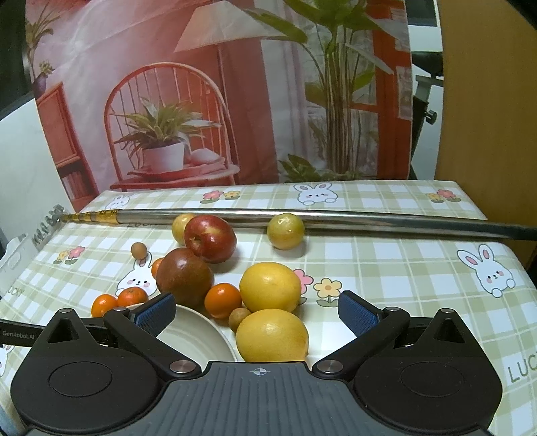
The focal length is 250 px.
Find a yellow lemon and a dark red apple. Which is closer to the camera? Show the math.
Yellow lemon: at (269, 285), depth ≈ 23.6 cm
Dark red apple: at (209, 236), depth ≈ 31.0 cm
Comparison: 23.6 < 31.0
Answer: yellow lemon
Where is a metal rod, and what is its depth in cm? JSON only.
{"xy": [243, 218], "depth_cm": 38.4}
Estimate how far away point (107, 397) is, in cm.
3.9
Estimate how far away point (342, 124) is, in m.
0.61
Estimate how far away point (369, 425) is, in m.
0.04
